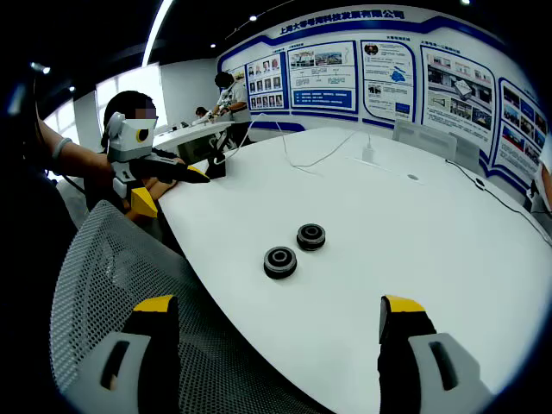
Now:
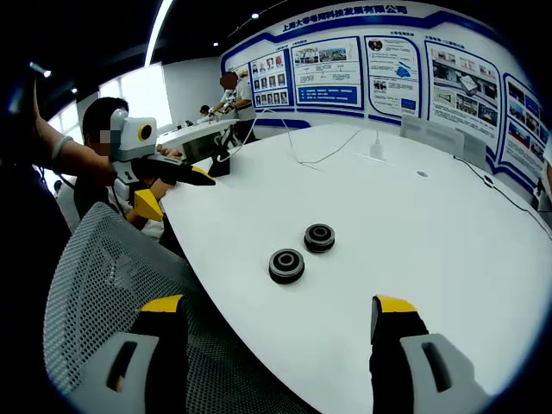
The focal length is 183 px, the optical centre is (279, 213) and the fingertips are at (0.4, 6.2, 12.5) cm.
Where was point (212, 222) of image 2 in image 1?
[209, 221]
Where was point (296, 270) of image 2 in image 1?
[289, 266]
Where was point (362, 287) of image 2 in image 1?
[357, 285]
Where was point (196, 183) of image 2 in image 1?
[192, 181]
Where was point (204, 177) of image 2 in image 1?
[201, 175]
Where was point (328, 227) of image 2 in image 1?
[319, 226]
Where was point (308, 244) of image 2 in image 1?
[300, 242]
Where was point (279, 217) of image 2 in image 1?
[274, 218]
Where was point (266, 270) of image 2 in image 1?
[261, 266]
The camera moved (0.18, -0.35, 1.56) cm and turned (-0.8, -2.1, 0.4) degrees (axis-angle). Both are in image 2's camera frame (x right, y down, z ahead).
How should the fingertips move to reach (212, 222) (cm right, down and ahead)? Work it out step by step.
Same point in image 1: (209, 221)
Lens distortion: small
With the camera's turn undone = (209, 221) rotated by (0.8, 2.1, -0.4) degrees = (217, 219)
Parallax in x = 217 - 212 = 5 px, too small to triangulate
Depth by eye ≈ 31.9 cm
Right of the camera ≈ -12.2 cm
Down from the camera ≈ 1.6 cm
From the fingertips = (right, down, depth) - fingertips = (-12.2, 1.6, 31.9) - (0.4, 6.2, 12.5) = (-12.6, -4.6, 19.4) cm
Would the fingertips close on that exact spot? no
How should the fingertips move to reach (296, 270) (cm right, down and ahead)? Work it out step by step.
Same point in image 1: (289, 266)
Lens distortion: small
With the camera's turn undone = (289, 266) rotated by (0.8, 2.1, -0.4) degrees = (296, 263)
Parallax in y = 263 - 270 = -7 px, too small to triangulate
Depth by eye ≈ 20.0 cm
Right of the camera ≈ 1.9 cm
Down from the camera ≈ 6.5 cm
From the fingertips = (right, down, depth) - fingertips = (1.9, 6.5, 20.0) - (0.4, 6.2, 12.5) = (1.5, 0.3, 7.5) cm
Would the fingertips close on that exact spot? no
